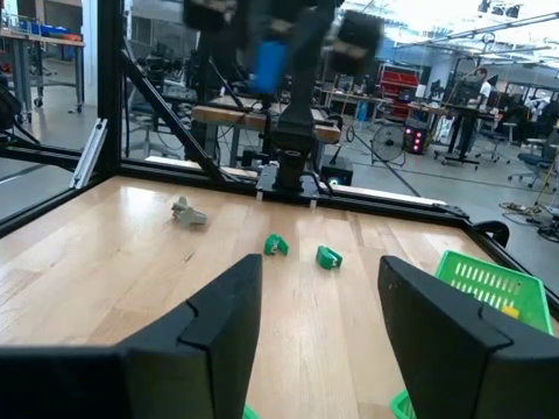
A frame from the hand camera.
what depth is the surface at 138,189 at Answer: The depth is 696 mm.
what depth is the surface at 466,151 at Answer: The depth is 5080 mm.
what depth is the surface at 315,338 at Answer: The depth is 375 mm.
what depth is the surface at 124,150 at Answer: The depth is 786 mm.
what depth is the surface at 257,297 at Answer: The depth is 97 mm.
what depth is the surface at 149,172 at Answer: The depth is 760 mm.
